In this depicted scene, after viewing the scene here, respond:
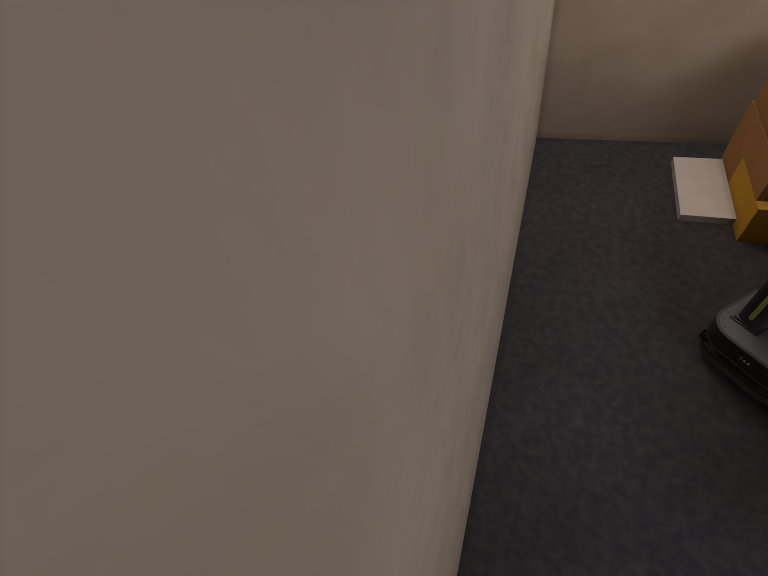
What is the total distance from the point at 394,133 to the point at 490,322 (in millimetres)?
1153

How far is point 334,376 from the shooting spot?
0.681 feet

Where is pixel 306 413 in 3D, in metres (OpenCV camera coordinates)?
(-0.034, 0.054, 0.184)

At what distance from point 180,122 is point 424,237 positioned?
0.835ft

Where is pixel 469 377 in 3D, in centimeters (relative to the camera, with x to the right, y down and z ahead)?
(18.4, 19.2, 91.4)

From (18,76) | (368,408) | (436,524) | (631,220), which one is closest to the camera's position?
(18,76)

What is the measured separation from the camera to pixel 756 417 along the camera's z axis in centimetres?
190.1

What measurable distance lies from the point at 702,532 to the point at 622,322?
994 millimetres

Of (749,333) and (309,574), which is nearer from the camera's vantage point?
(309,574)

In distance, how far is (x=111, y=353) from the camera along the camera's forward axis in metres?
0.090

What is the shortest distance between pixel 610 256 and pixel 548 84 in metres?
1.399

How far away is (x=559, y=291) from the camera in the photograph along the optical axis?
2.481m

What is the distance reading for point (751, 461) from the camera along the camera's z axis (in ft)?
5.902

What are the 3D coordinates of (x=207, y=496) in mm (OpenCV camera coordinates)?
(-53, 63, 128)

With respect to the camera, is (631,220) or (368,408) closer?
(368,408)

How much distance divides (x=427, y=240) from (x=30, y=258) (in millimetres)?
297

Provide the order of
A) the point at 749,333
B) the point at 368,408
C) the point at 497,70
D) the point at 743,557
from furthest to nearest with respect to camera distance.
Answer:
1. the point at 749,333
2. the point at 743,557
3. the point at 497,70
4. the point at 368,408

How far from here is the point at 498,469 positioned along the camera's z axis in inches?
76.11

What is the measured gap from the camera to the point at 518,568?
1.694 metres

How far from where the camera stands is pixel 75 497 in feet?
0.287

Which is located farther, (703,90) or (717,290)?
(703,90)

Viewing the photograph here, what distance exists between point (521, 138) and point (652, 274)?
1550 millimetres

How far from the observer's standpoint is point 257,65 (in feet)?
0.396
